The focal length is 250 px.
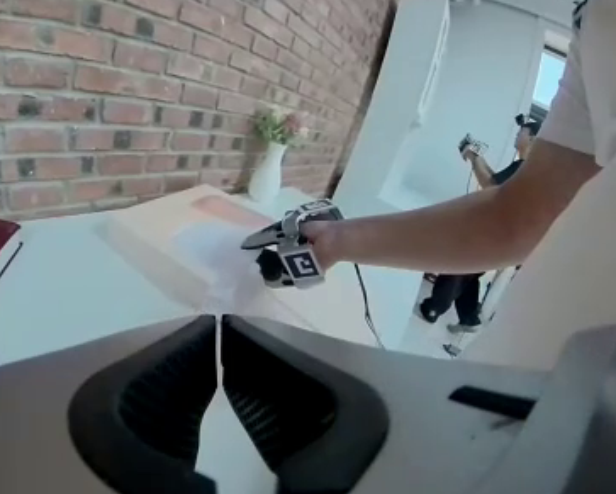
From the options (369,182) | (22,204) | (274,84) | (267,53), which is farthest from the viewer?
(369,182)

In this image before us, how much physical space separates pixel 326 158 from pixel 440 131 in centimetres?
171.0

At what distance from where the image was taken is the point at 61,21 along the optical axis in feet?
0.592

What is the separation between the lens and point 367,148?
1547mm

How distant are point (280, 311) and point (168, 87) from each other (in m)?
0.536

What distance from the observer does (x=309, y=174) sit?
137.8cm

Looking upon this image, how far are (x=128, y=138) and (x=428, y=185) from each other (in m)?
2.812

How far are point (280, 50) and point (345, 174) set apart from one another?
40.37 inches

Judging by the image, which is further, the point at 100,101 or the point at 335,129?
the point at 335,129

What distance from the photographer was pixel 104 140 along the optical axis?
37.7cm

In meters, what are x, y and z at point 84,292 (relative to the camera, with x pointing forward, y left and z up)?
(0.300, 0.332, -0.089)

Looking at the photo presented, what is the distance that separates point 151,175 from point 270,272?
0.390 meters

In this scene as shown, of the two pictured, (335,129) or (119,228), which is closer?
(119,228)

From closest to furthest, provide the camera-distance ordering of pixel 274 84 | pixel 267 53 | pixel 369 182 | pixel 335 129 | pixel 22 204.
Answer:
pixel 22 204 < pixel 267 53 < pixel 274 84 < pixel 335 129 < pixel 369 182

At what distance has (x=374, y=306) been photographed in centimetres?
62.9

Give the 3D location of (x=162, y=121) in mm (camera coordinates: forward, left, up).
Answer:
(474, 325, 287)

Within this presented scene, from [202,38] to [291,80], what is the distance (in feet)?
1.409

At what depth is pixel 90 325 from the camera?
0.274 metres

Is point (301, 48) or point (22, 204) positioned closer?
point (22, 204)

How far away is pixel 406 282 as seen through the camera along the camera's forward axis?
805mm

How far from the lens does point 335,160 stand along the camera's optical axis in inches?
63.04

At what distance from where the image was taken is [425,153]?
2.588 metres

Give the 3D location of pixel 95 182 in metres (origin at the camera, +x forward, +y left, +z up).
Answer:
(0.412, 0.449, 0.126)
